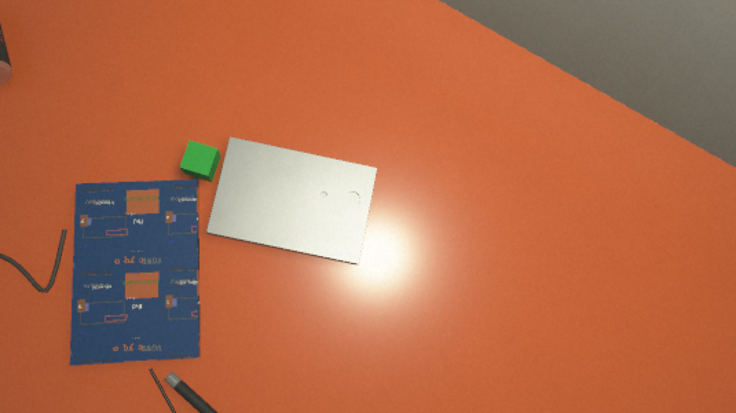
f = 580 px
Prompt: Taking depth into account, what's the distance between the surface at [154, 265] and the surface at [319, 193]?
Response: 0.200 meters

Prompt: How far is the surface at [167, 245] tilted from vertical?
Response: 90 deg

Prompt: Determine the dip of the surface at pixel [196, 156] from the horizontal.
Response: 0 deg

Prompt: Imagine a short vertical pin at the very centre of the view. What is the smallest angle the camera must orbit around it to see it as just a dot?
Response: 13 deg

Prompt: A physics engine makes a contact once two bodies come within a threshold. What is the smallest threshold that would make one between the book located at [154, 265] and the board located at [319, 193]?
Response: 0.010 meters

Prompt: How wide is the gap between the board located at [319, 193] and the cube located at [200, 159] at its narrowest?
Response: 0.007 meters

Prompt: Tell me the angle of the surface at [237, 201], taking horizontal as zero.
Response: 0 deg

